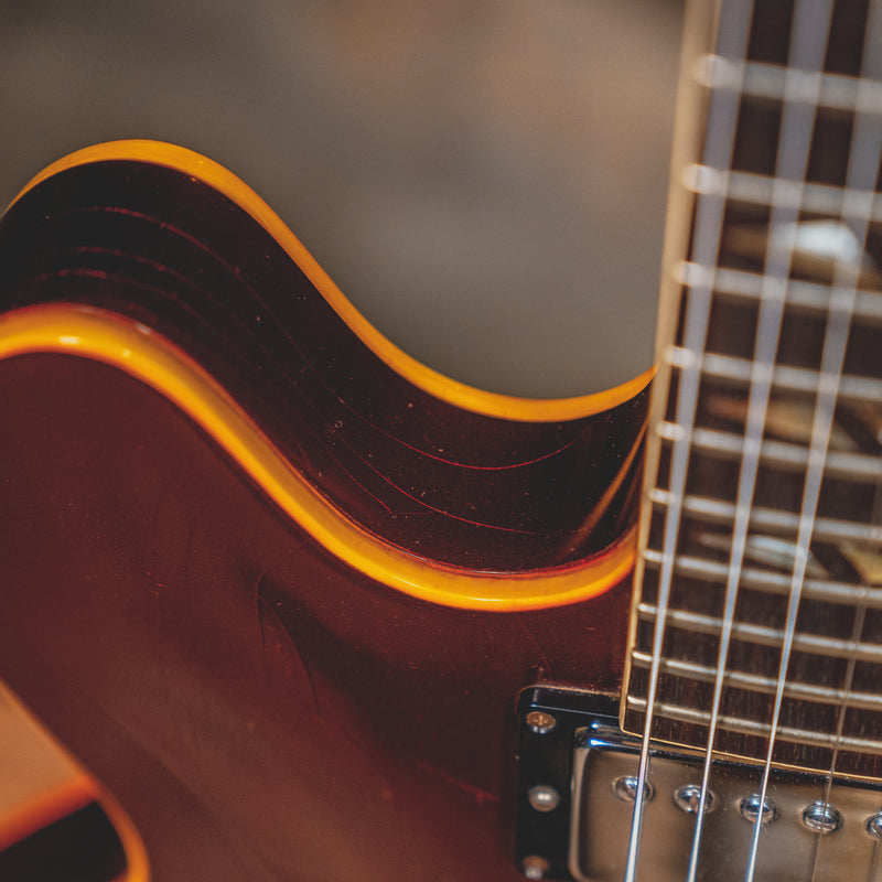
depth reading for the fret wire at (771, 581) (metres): 0.19
